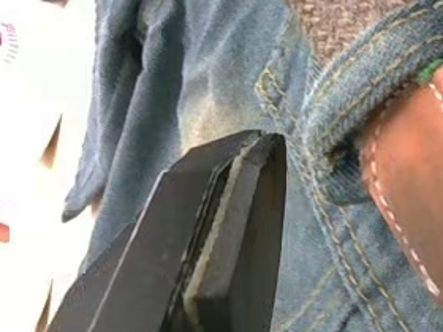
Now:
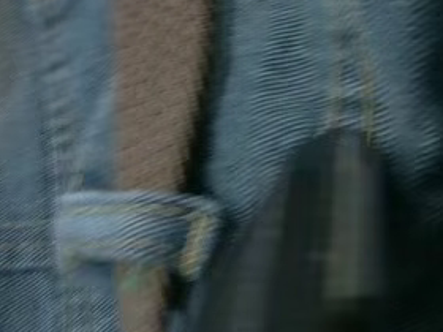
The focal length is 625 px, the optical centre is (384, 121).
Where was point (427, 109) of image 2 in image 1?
out of view
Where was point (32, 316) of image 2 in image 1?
out of view
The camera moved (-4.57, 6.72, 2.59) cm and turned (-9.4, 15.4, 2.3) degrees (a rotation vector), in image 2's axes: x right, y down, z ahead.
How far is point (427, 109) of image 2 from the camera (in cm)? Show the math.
Match in image 1: out of view, so can't triangulate
Depth by eye ≈ 9.6 cm
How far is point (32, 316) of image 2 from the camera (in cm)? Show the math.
Match in image 1: out of view, so can't triangulate
Depth by eye ≈ 12.0 cm
